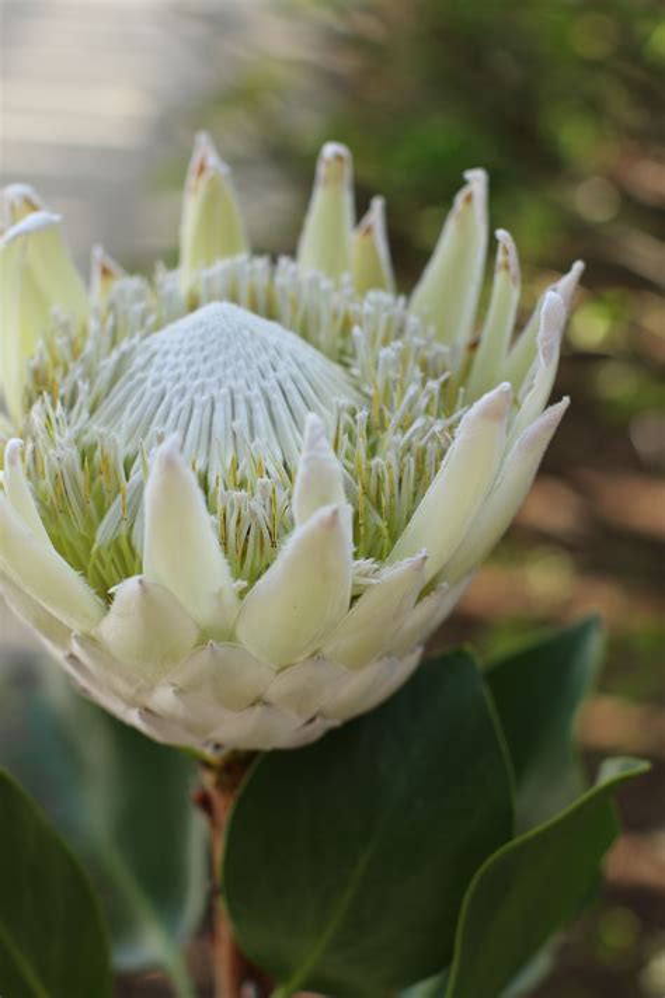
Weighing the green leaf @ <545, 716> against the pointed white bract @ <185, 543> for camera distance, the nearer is the pointed white bract.
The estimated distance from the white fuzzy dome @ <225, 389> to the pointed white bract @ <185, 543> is 5.2 cm.
